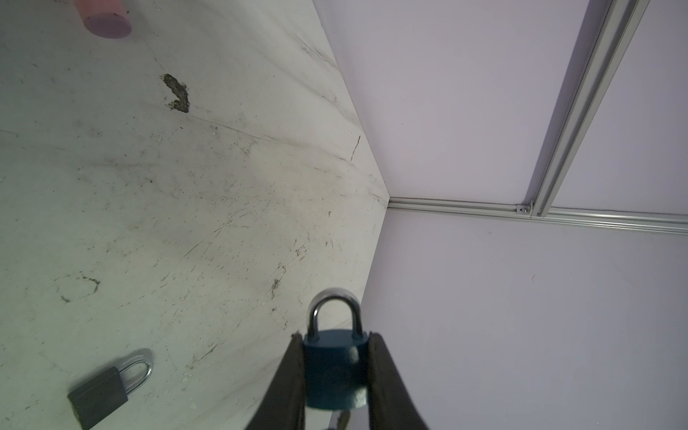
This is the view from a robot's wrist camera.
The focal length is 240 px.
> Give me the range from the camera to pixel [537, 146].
Estimated at 48.8 cm.
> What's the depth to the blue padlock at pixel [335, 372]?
About 7.4 cm from the camera.
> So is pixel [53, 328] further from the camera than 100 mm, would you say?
yes
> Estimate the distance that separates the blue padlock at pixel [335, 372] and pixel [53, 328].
Around 22.7 cm, point to point.
